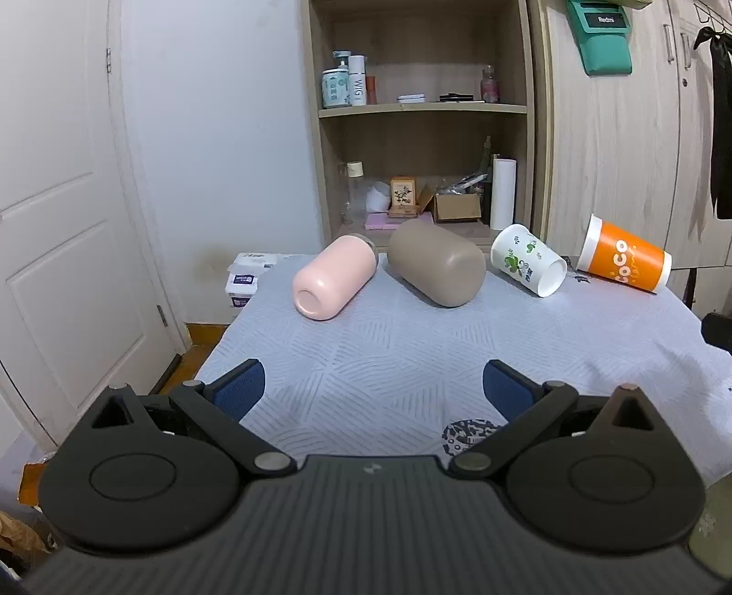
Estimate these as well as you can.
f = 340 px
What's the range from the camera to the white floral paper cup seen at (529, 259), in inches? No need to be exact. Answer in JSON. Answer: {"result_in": 15}
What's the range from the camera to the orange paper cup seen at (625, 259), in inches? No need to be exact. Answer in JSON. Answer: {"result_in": 14}
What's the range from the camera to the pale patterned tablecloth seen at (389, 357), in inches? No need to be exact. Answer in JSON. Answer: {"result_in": 12}
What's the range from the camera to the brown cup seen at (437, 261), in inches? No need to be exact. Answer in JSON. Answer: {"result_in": 14}
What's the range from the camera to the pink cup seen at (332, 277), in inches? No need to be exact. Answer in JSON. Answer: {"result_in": 14}
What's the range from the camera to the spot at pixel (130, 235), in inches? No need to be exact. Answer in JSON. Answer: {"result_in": 43}
